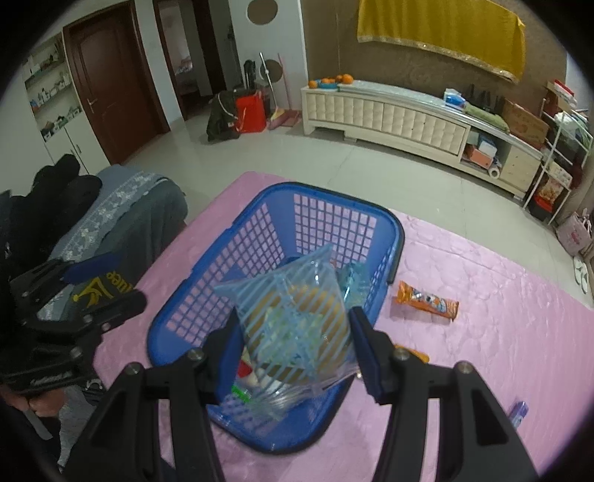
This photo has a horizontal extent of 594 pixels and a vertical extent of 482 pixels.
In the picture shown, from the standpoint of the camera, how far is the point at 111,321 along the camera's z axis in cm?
10.0

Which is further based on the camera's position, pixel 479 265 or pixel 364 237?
pixel 479 265

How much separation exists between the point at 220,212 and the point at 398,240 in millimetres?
369

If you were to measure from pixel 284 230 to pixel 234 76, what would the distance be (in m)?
3.370

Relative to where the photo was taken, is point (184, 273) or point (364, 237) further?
point (184, 273)

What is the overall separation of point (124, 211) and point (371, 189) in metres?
1.113

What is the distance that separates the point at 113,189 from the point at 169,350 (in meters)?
0.807

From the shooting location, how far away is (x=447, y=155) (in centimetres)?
114.0

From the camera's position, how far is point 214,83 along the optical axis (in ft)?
8.556

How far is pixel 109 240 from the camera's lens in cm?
48.5

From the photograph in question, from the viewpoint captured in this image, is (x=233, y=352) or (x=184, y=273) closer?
(x=233, y=352)

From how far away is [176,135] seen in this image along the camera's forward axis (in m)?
2.049

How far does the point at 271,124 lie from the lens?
5.553 ft

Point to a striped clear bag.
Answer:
[297, 315]

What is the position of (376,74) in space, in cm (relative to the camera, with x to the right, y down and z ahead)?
(58.1, -132.2, 122.7)

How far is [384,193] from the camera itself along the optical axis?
110.5 centimetres

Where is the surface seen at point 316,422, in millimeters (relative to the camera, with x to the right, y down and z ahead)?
(13, 120, 127)

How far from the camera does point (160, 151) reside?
1.857 metres
